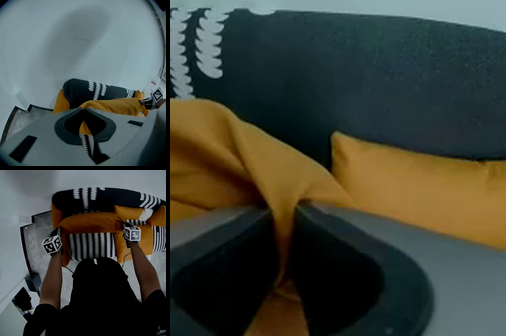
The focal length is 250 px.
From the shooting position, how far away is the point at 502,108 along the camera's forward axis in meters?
0.34

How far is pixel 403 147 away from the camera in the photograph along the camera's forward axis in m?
0.38

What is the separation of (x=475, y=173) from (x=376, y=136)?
16.4cm

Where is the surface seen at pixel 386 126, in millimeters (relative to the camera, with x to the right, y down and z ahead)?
(70, -57, 359)

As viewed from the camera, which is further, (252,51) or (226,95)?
(226,95)

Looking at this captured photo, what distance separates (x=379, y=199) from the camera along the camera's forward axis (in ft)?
1.20

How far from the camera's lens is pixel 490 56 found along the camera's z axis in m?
0.30

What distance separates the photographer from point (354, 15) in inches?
11.60

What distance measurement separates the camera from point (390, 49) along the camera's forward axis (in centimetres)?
30.1

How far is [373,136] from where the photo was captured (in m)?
0.37

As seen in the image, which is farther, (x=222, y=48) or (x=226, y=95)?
(x=226, y=95)

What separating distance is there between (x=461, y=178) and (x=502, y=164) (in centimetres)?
8.1

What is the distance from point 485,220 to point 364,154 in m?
0.22

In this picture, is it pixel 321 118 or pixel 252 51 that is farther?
pixel 321 118

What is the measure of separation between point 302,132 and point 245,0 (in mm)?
223

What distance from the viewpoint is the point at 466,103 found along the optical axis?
0.34 metres

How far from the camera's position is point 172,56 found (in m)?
0.31

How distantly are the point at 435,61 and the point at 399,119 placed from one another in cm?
9.5

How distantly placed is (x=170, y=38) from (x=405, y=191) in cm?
42.9

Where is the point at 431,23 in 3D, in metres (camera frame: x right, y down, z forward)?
(0.138, -0.186, 0.296)

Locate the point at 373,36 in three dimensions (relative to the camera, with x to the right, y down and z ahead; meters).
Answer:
(0.053, -0.168, 0.296)
